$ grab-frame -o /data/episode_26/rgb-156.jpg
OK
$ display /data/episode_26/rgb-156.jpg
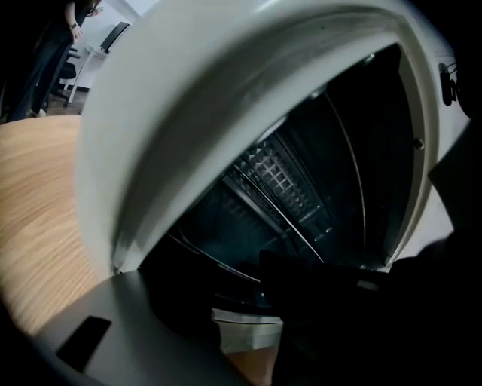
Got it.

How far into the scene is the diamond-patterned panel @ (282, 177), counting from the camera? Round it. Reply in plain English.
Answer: Close to 0.28 m.
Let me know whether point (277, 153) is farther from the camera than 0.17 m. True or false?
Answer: true
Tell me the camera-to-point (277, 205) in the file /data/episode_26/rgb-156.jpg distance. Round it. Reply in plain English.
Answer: Estimated at 0.30 m.
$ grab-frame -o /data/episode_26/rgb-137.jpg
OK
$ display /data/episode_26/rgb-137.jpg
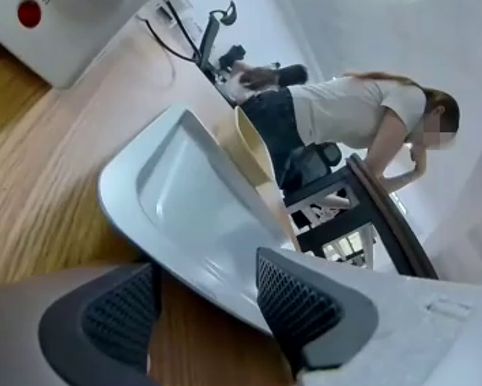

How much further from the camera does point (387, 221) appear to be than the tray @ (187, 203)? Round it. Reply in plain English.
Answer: Estimated 0.35 m.
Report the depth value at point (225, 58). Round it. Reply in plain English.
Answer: Looks like 4.29 m.
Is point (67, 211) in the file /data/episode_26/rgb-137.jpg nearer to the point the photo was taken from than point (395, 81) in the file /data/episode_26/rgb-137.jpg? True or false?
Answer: true
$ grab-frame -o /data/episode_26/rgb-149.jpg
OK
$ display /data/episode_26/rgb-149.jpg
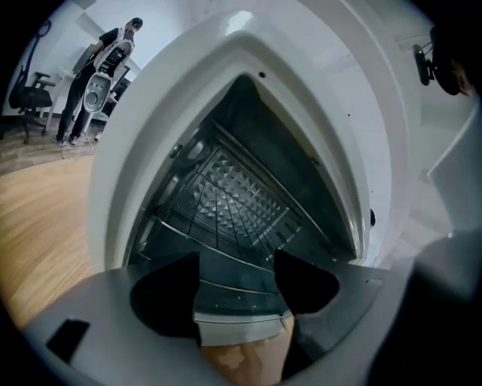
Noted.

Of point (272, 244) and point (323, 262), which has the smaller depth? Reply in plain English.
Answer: Point (323, 262) is the nearer one.
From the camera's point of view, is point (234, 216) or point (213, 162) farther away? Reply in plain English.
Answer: Probably point (234, 216).
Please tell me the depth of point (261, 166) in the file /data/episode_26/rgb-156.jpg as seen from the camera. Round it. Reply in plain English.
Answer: The depth is 0.27 m.
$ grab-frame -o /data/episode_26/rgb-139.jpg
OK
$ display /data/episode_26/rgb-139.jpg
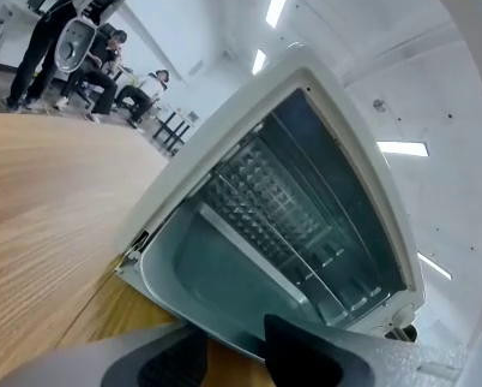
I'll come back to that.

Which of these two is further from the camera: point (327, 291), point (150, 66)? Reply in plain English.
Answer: The more distant is point (150, 66).
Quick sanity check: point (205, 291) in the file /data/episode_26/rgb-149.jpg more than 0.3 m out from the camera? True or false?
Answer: false
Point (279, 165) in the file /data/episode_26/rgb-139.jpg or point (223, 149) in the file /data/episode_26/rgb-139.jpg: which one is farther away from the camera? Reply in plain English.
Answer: Point (279, 165) in the file /data/episode_26/rgb-139.jpg is the farther one.
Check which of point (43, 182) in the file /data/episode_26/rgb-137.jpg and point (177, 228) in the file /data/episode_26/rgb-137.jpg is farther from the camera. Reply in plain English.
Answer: Point (177, 228) in the file /data/episode_26/rgb-137.jpg, I'd say.
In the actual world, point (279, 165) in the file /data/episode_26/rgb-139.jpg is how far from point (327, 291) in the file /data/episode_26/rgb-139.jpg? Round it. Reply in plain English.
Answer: Looks like 0.28 m.
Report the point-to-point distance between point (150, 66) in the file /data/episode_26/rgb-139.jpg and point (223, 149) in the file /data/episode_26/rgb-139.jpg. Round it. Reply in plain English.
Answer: roughly 4.26 m
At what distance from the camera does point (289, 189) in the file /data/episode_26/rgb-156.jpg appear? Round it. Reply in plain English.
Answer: Estimated at 0.29 m.
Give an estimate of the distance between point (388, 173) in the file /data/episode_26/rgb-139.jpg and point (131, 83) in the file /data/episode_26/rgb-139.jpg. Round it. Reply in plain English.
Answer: That's roughly 3.99 m.
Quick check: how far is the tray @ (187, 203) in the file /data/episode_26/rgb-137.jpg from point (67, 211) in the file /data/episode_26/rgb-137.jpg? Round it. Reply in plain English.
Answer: approx 0.08 m
